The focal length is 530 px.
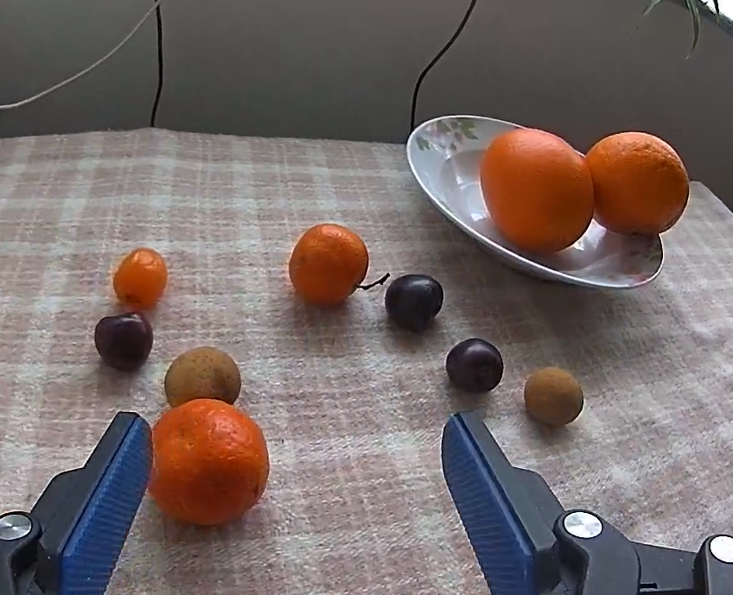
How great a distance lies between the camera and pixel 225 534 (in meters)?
0.159

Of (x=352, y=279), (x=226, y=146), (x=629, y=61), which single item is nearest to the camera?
(x=352, y=279)

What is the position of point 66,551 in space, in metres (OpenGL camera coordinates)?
(-0.044, -0.039, -0.064)

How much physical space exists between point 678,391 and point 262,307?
0.233 m

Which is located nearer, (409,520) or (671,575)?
(671,575)

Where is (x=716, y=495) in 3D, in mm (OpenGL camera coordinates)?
(178, -98, -210)

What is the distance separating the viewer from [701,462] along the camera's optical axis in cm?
22.4

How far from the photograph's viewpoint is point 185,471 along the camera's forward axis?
0.468ft

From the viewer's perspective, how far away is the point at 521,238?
0.950 feet

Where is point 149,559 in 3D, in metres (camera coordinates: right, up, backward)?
(-0.067, -0.085, -0.145)

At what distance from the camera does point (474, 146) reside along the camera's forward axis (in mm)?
362

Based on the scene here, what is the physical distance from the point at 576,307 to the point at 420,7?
1.035ft

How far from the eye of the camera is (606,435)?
227mm

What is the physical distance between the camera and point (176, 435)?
0.492 ft

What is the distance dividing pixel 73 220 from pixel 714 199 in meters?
0.591

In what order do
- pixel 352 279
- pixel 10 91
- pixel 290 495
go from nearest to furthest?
pixel 290 495
pixel 352 279
pixel 10 91

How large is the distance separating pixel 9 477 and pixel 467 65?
0.507 meters

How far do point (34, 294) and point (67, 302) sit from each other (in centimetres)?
1.9

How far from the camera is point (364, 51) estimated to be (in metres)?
0.455

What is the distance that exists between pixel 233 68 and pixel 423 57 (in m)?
0.181

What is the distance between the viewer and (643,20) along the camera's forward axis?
49.7 centimetres

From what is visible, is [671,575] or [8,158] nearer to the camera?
[671,575]
